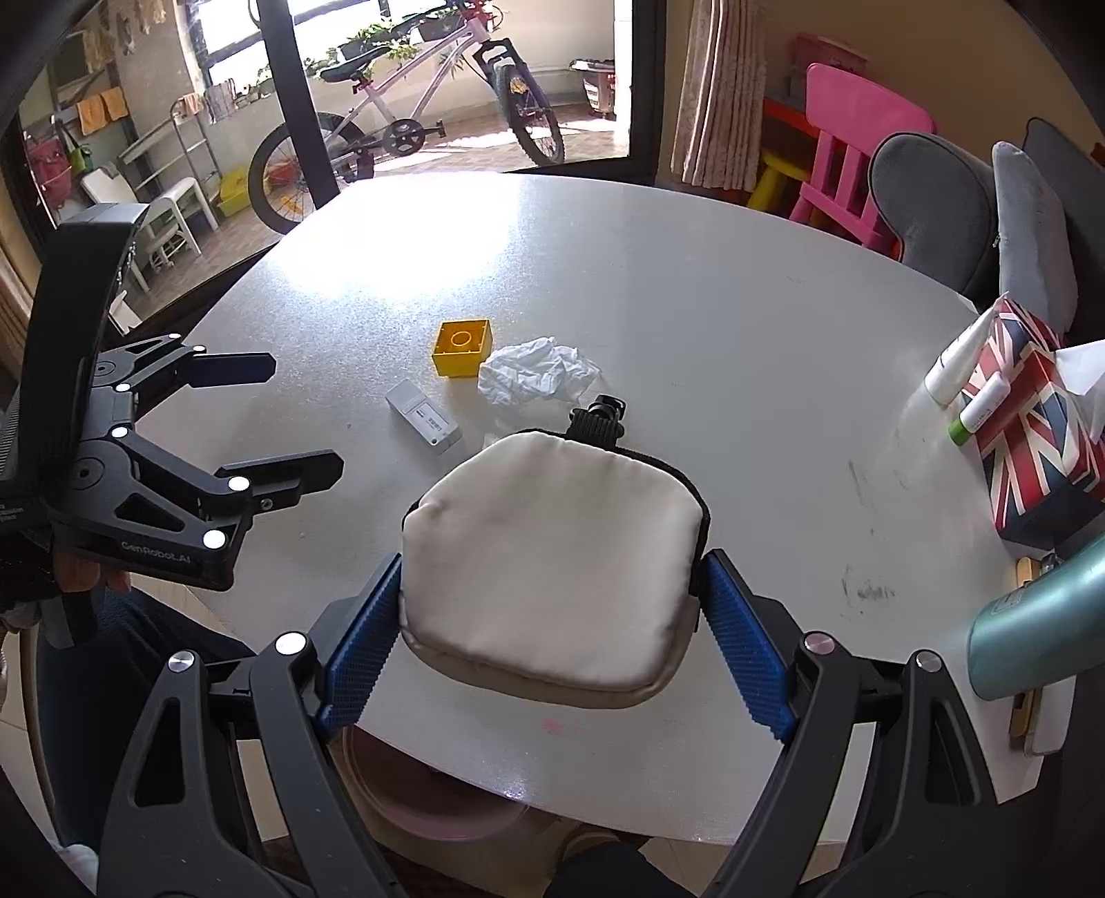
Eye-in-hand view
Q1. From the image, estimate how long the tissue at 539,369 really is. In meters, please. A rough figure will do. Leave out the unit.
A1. 0.07

